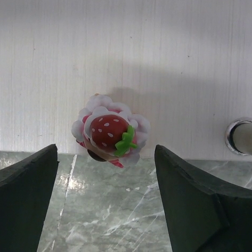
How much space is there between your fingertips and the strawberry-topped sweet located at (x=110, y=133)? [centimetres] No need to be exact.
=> Looks like 4 centimetres.
